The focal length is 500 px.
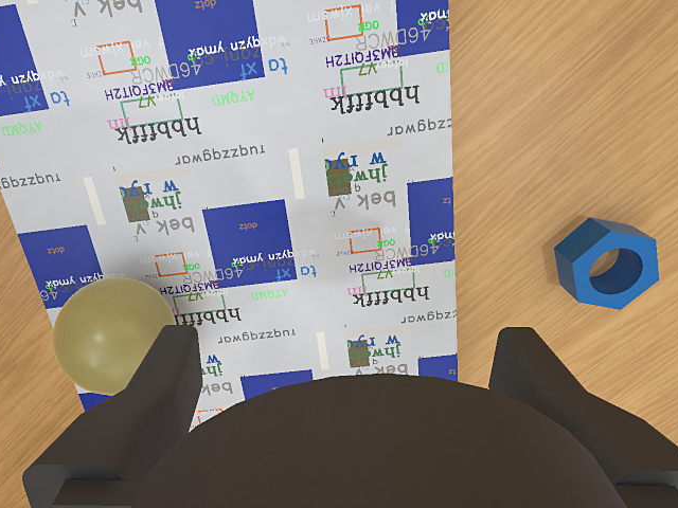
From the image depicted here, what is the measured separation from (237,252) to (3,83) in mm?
99

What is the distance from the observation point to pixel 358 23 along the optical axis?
0.164 m

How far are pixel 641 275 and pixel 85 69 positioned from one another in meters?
0.224

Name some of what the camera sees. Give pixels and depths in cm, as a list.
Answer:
- ball [108,332]: 16.0 cm
- nut [620,276]: 22.3 cm
- book [231,171]: 18.1 cm

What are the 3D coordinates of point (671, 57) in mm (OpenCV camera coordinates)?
(123, -73, 197)

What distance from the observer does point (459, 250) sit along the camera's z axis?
0.733ft

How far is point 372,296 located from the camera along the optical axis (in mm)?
203

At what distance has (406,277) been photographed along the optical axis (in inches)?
7.90

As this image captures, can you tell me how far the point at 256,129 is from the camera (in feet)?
0.575

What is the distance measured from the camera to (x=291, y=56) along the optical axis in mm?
167

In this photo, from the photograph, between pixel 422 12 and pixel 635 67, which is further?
pixel 635 67

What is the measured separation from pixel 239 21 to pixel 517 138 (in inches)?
4.55

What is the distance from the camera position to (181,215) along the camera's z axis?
18.6cm

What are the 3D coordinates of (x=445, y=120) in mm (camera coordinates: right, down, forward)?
(36, -46, 178)

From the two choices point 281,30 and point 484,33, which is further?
point 484,33

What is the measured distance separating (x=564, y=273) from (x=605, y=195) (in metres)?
0.036

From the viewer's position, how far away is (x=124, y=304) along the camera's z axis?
16.6 cm

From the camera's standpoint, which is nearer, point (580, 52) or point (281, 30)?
point (281, 30)
